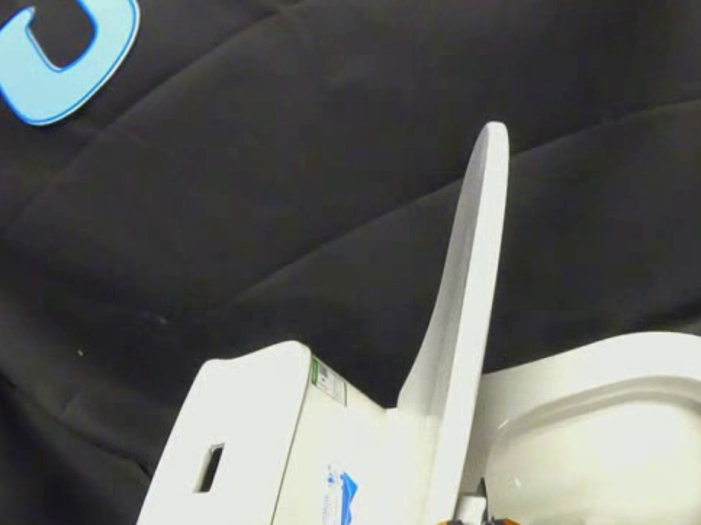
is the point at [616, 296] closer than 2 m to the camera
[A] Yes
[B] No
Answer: A
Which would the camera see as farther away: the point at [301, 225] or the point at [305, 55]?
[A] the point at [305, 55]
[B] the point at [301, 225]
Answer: B
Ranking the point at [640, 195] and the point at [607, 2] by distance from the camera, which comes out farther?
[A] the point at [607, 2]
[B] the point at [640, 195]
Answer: B
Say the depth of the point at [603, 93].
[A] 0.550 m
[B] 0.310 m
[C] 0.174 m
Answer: A
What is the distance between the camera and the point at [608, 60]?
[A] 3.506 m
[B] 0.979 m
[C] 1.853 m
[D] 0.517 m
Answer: D
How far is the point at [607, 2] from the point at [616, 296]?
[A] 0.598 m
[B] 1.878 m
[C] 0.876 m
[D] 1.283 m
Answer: A
